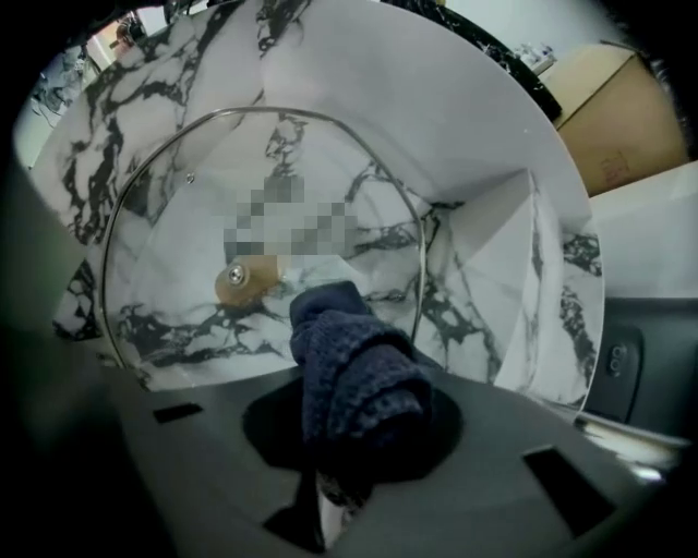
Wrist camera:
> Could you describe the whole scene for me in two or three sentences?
A gripper holds a bunched dark blue cloth over a white surface with black marble-like veining. In front of it is a clear, metal-rimmed lid with a wooden knob, and part of the view is pixelated. A brown cardboard box sits at the upper right, with some clutter at the upper left.
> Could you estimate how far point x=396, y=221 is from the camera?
19.6 cm
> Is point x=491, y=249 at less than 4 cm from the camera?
No
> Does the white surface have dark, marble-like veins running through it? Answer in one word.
Yes
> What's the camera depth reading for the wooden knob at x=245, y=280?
14.8 cm
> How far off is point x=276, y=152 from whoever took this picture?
16.5 cm
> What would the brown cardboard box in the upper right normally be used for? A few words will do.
Storing or shipping things
